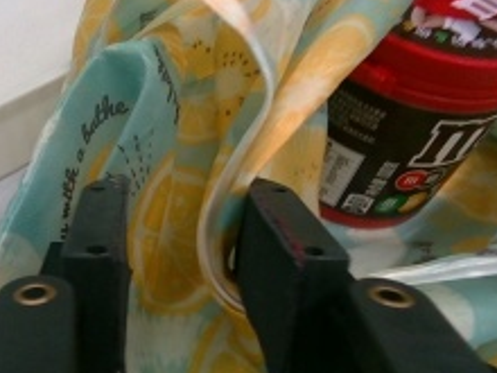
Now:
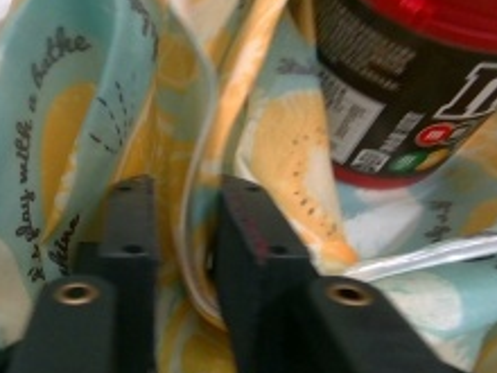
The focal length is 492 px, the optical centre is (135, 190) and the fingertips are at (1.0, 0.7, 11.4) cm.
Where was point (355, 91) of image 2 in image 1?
[339, 144]
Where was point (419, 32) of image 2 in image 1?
[386, 96]
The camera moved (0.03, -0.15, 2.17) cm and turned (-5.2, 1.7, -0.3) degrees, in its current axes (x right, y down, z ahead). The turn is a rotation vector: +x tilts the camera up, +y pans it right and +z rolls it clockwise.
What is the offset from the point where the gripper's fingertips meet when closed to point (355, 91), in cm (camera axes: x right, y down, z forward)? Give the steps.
Same point in image 1: (339, 144)
Lens distortion: small
With the camera's turn undone = (339, 144) rotated by (5.2, -1.7, 0.3) degrees = (325, 100)
Shift in x = 325 - 355 = -30 px
Pixels from centre = 325 - 135 = 190 px
Depth = (focal length * move right - pixels from centre * move ahead) / shift = (492 * 0.03 - 190 * 2.17) / (-30) = (14.76 - 412.3) / (-30) = -397.54 / (-30) = 13.3 cm
Right of the camera = (x - centre x) * depth / focal length = (355 - 135) * 13.3 / 492 = 5.9 cm
Down from the camera = (y - centre y) * depth / focal length = (91 - 190) * 13.3 / 492 = -2.7 cm
From the fingertips = (right, down, depth) - fingertips = (5.9, -2.7, 13.3) - (1.0, 0.7, 11.4) = (4.9, -3.4, 1.9) cm
Between the fingers? no
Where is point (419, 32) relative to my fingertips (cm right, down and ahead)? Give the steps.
Same point in image 1: (386, 96)
Lens distortion: small
With the camera's turn undone = (386, 96) rotated by (5.2, -1.7, 0.3) degrees = (374, 52)
Shift in x = 374 - 419 = -45 px
Pixels from centre = 374 - 135 = 239 px
Depth = (focal length * move right - pixels from centre * move ahead) / shift = (492 * 0.03 - 239 * 2.17) / (-45) = (14.76 - 518.63) / (-45) = -503.87 / (-45) = 11.2 cm
Right of the camera = (x - centre x) * depth / focal length = (419 - 135) * 11.2 / 492 = 6.5 cm
Down from the camera = (y - centre y) * depth / focal length = (32 - 190) * 11.2 / 492 = -3.6 cm
From the fingertips = (right, down, depth) - fingertips = (6.5, -3.6, 11.2) - (1.0, 0.7, 11.4) = (5.5, -4.3, -0.2) cm
Between the fingers? no
